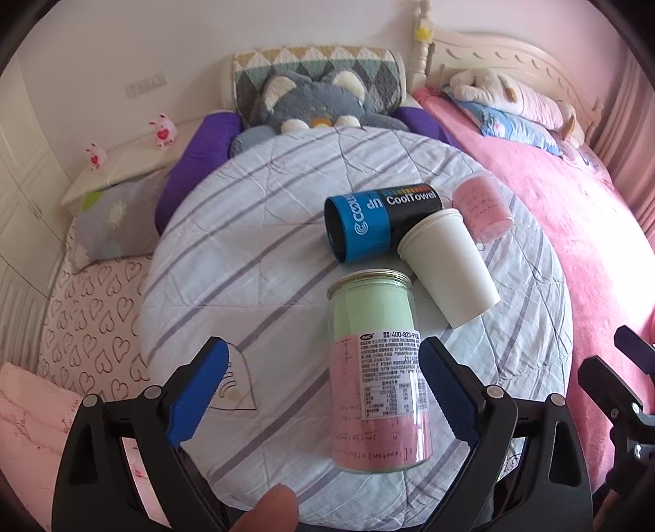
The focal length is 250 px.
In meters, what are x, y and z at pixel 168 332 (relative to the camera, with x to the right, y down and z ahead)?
(-0.150, 0.062, 0.207)

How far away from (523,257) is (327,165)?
302 mm

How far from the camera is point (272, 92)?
730 millimetres

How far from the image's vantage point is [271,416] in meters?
0.17

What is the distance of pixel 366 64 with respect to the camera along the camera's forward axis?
74.8cm

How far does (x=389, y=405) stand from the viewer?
123 mm

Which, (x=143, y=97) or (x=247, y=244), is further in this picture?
(x=143, y=97)

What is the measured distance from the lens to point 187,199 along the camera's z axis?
318 millimetres

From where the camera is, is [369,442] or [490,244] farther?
[490,244]

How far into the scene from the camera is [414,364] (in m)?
0.14

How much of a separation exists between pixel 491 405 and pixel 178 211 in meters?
0.38

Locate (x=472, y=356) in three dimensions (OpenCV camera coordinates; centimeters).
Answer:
(14.0, 8.1, 19.5)

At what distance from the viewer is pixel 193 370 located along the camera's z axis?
8.2 cm

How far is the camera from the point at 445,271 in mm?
194

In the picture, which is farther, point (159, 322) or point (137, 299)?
point (137, 299)

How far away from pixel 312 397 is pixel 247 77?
1.05 metres

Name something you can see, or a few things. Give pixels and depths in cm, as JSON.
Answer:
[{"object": "striped quilt", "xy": [254, 253], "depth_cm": 25.8}, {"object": "white paper cup", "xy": [448, 268], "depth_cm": 19.2}]

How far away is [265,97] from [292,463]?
99.3 cm
